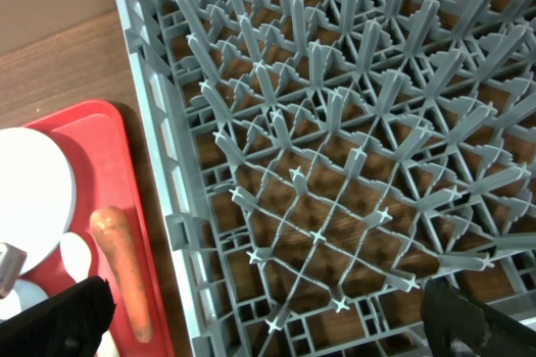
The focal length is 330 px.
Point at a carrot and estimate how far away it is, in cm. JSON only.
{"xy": [109, 225], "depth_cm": 34.4}
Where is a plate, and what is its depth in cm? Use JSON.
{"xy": [7, 194], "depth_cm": 41.0}
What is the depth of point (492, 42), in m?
0.33
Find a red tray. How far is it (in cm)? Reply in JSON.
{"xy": [85, 128], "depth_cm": 41.5}
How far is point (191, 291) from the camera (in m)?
0.25
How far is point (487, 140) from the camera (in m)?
0.33
